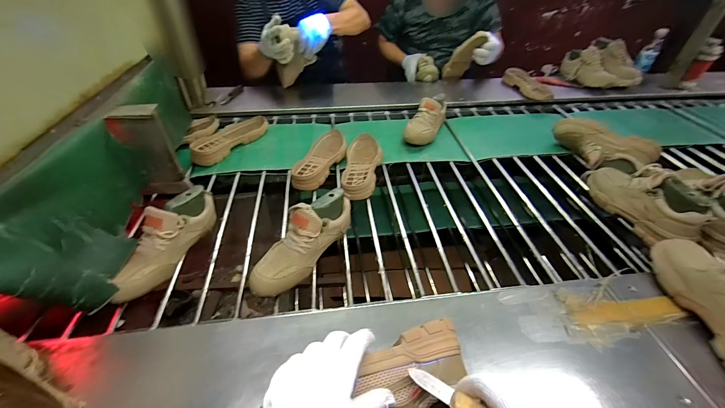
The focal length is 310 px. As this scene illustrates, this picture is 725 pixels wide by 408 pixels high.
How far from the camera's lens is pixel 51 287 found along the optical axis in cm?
46.2

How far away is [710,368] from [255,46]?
4.672ft

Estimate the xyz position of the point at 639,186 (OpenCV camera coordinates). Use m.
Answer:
(0.654, -0.041, 0.732)

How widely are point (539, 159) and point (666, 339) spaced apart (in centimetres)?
57.6

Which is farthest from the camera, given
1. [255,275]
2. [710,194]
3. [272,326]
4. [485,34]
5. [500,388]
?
[485,34]

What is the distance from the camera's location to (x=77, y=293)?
1.603ft

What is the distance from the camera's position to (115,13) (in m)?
0.85

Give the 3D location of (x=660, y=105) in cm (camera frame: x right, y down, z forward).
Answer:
(122.3, -40.3, 126.8)

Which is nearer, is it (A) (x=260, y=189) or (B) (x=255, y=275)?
(B) (x=255, y=275)

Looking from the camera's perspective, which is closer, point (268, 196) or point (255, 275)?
point (255, 275)

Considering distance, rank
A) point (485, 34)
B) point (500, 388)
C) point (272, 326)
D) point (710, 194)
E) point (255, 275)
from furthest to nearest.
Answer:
point (485, 34) > point (710, 194) > point (255, 275) > point (272, 326) > point (500, 388)

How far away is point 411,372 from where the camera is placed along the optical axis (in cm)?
36.6

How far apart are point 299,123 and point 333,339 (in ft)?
2.94

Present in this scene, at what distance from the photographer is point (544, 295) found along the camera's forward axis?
567 mm

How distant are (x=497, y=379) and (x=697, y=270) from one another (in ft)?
1.36

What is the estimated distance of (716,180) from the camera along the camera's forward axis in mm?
676

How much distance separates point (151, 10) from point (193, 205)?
2.158ft

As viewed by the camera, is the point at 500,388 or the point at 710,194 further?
the point at 710,194

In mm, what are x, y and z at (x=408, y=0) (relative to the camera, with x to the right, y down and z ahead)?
(206, -910, 1384)

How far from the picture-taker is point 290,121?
1132mm

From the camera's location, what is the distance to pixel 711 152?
103.5 centimetres

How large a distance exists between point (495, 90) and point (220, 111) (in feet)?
3.70

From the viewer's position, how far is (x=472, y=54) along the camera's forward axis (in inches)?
47.60
